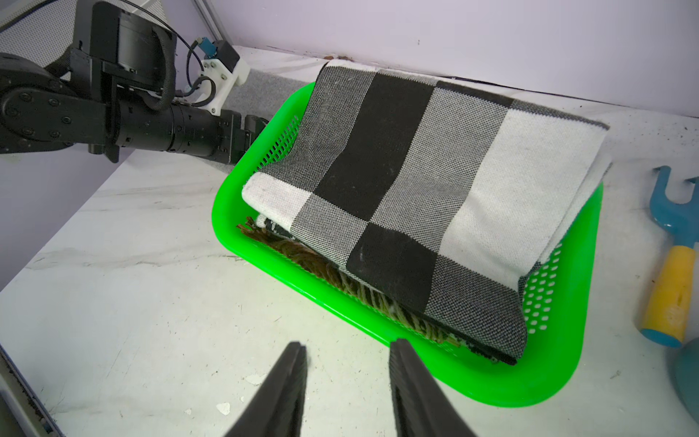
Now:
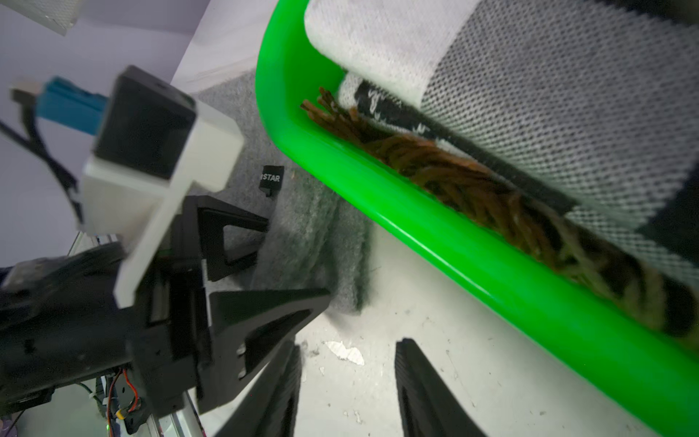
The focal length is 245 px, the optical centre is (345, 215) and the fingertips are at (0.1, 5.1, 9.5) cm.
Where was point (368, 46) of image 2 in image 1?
[269, 208]
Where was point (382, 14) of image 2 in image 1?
[275, 197]
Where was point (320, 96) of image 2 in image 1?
[247, 221]
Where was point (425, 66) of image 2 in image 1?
[290, 218]
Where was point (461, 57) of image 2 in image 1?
[301, 217]
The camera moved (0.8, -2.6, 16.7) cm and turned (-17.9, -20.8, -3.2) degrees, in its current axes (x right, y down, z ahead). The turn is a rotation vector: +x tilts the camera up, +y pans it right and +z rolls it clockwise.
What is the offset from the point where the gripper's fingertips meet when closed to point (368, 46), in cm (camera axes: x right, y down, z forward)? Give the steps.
Match in image 1: (269, 208)
Lens distortion: small, but non-square pixels can throw off triangulation
Estimated depth ≈ 11.9 cm
Right of the camera ≈ 1.1 cm
Down from the camera ≈ -7.7 cm
Offset = (right, down, depth) - fingertips = (1.1, -7.7, 11.9) - (0.1, 5.1, 9.5) = (1.0, -12.8, 2.4) cm
Between the fingers? no
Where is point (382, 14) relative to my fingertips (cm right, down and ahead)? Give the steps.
Match in image 1: (275, 197)
Lens distortion: small, but non-square pixels can throw off triangulation
Estimated depth ≈ 11.6 cm
Right of the camera ≈ 1.8 cm
Down from the camera ≈ -8.9 cm
Offset = (right, down, depth) - fingertips = (1.8, -8.9, 11.6) - (0.1, 5.1, 9.5) = (1.7, -14.0, 2.1) cm
Between the fingers? no
